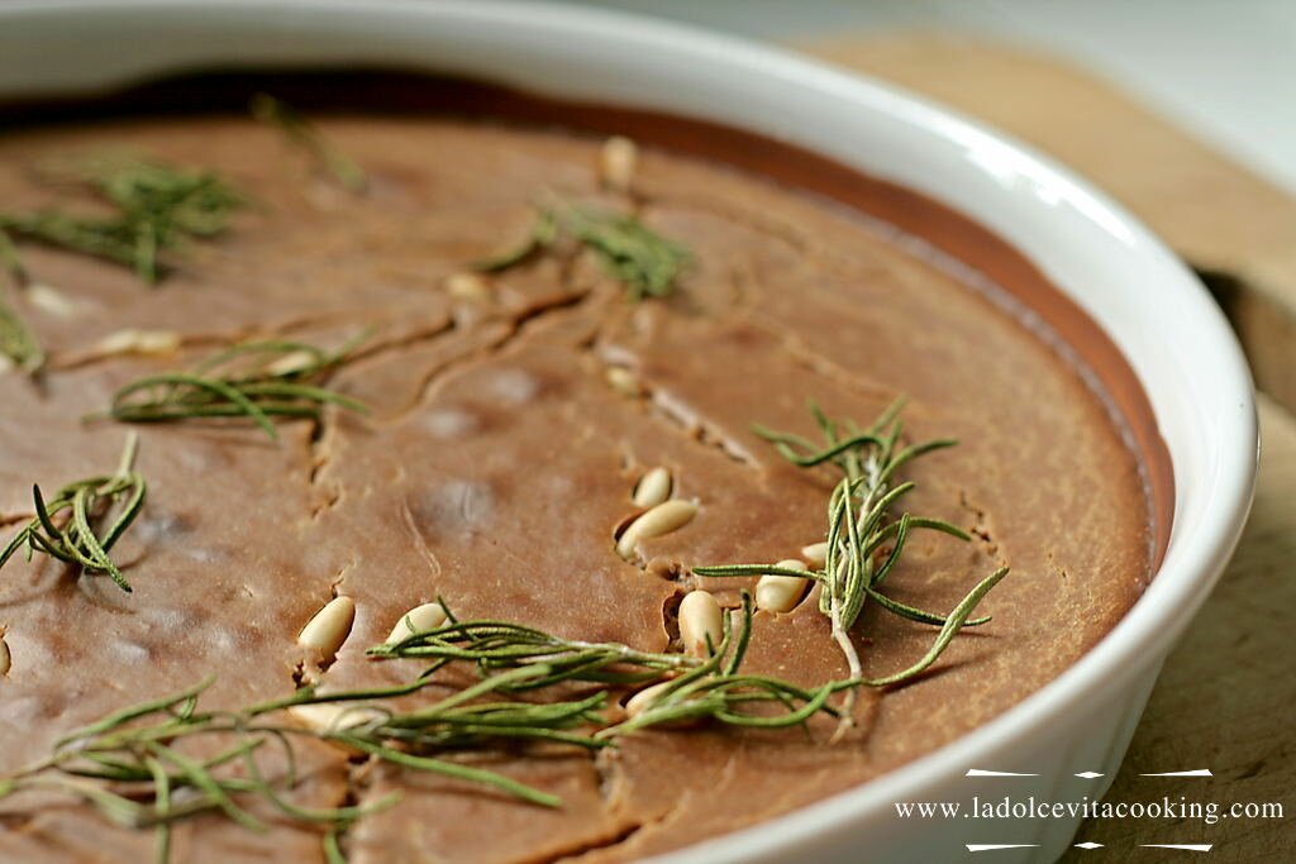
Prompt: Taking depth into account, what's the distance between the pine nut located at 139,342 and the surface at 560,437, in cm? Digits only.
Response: 8.7

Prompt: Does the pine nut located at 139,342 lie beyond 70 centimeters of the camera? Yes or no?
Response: No

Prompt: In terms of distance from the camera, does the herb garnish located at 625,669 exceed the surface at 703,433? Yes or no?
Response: No

